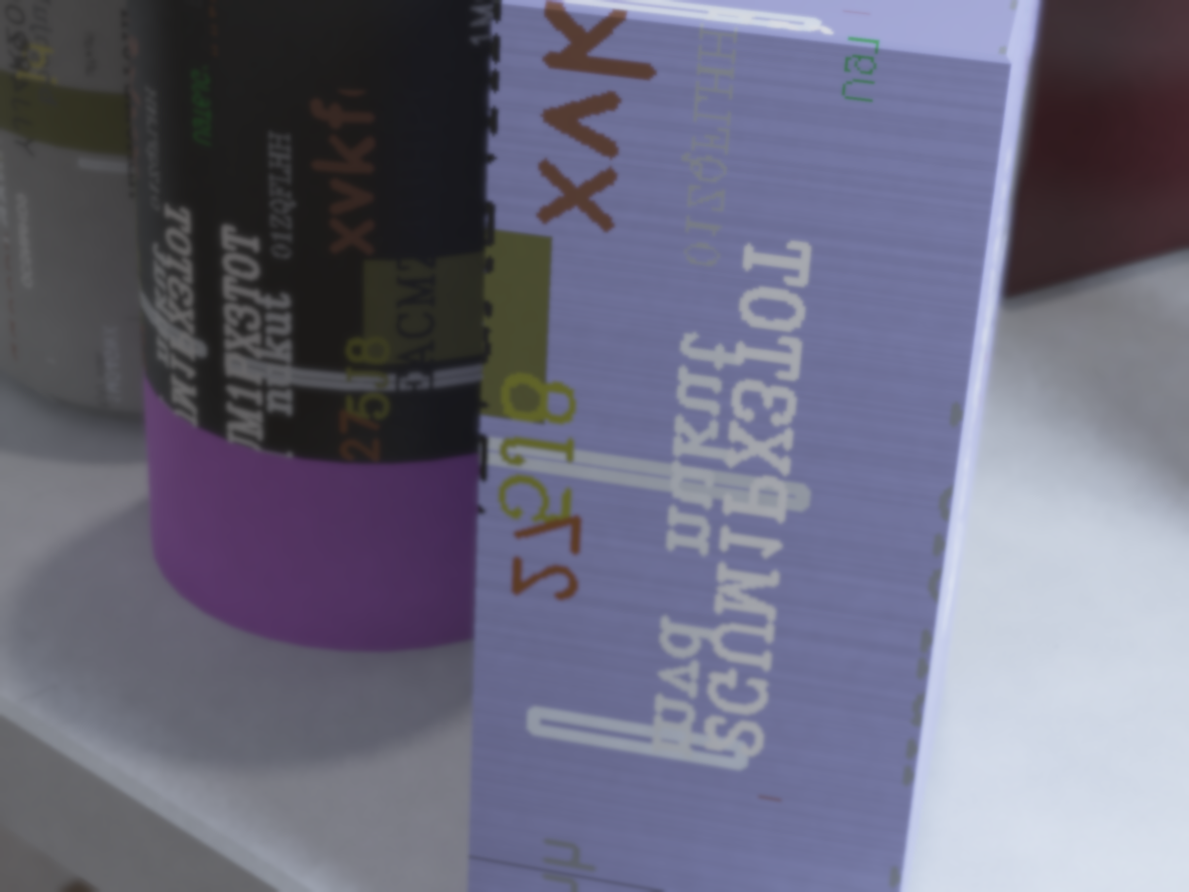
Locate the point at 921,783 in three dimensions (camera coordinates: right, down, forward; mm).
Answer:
(52, 54, 396)

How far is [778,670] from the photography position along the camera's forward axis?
0.348 meters

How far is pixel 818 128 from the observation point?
12.20 inches

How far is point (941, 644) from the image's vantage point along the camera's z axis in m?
0.390

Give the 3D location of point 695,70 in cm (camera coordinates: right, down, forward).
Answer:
(1.3, -4.7, 31.0)

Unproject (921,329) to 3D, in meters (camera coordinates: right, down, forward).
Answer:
(0.042, -0.015, 0.319)

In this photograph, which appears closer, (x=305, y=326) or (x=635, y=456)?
(x=635, y=456)

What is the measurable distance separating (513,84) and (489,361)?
0.131ft

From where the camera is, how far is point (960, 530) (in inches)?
15.87

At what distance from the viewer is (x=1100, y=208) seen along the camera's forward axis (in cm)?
61.4

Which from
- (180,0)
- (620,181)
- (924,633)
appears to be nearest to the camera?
(620,181)

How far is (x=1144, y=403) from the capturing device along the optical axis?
56.4cm

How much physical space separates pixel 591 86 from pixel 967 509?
0.485 feet

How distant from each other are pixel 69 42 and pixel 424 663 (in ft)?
0.469

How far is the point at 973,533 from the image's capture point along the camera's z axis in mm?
509

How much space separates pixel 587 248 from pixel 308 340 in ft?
0.381

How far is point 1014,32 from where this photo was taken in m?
0.309

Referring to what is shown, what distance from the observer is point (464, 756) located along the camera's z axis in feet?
1.420

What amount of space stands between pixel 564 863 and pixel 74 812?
0.352 ft

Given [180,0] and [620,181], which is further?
[180,0]

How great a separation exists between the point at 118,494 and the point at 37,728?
0.266 ft

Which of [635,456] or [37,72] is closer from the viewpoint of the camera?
[635,456]

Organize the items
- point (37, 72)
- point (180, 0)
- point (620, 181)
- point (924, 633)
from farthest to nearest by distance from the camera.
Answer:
1. point (37, 72)
2. point (180, 0)
3. point (924, 633)
4. point (620, 181)
